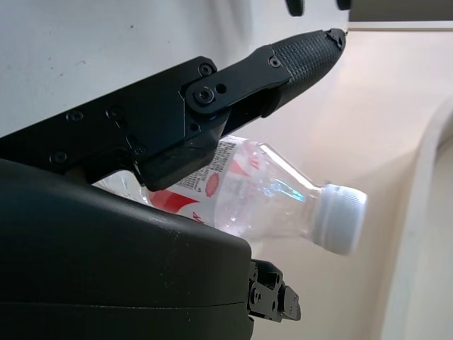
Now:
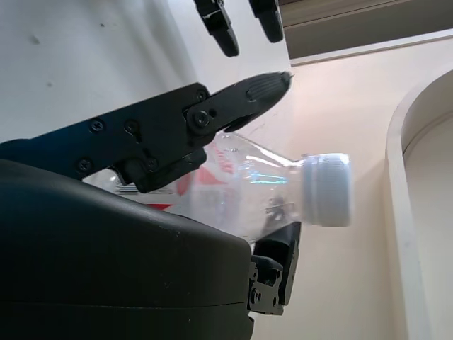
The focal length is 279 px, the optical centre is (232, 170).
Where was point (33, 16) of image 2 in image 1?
out of view
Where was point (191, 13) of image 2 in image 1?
out of view
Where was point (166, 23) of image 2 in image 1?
out of view
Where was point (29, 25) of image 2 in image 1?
out of view
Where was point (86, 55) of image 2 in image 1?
out of view
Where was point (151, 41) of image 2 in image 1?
out of view
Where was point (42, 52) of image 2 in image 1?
out of view
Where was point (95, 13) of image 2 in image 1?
out of view
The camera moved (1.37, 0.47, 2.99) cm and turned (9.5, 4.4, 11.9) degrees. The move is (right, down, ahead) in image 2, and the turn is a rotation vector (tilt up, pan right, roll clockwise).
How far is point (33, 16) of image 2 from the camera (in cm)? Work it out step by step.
In image 1: out of view, so can't triangulate
Estimated depth ≈ 16.4 cm
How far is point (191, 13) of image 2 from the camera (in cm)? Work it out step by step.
In image 1: out of view, so can't triangulate
Estimated depth ≈ 32.8 cm
